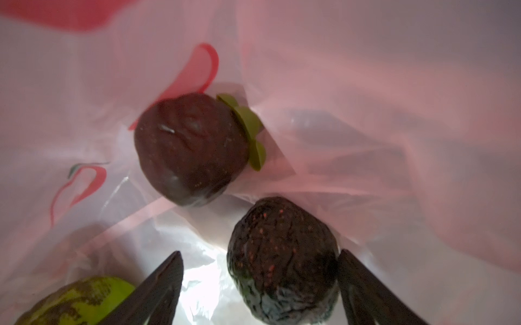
For a loop over y counting up from 0 in top-left-origin pixel coordinates, which is reached first, the light green netted fruit at (x=84, y=301) or the dark brown fruit at (x=190, y=140)?
Answer:
the dark brown fruit
To slide the light green netted fruit at (x=84, y=301) to the horizontal centre of the photo, which way should it move, right or left?
Answer:
right
In the horizontal range covered by the dark brown fruit at (x=190, y=140) and the light green netted fruit at (x=84, y=301), is the dark brown fruit at (x=190, y=140) at the right or left end?
Answer:
right
If the photo is trimmed a little at a time from the top, which of the light green netted fruit at (x=84, y=301) or the dark brown fruit at (x=190, y=140) gets cut off first?
Answer:
the dark brown fruit
If this photo were printed across a two-page spread, which page would the plastic bag at (x=378, y=87) be on, right or left?
Answer:
right
